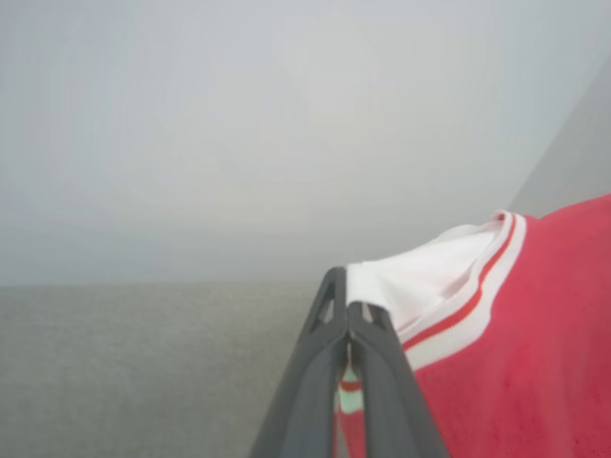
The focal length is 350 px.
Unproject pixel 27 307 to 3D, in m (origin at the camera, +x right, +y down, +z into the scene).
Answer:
(-0.219, 0.062, 0.299)

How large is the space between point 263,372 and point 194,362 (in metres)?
0.053

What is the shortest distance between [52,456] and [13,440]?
0.088 ft

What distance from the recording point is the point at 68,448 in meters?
0.224

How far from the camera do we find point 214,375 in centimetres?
27.5

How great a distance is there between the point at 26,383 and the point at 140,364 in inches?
2.72

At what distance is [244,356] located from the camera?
291 millimetres

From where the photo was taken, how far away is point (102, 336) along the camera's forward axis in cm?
28.9

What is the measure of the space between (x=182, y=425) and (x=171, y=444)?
0.043 feet

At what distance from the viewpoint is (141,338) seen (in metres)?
0.292

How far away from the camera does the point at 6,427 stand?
22.8 cm

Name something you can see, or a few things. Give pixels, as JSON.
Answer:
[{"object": "fleecy garment", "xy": [559, 343]}]

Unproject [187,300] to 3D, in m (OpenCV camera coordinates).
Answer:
(-0.105, 0.064, 0.331)

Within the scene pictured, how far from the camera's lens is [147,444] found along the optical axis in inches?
9.14

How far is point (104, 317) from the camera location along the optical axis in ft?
0.996
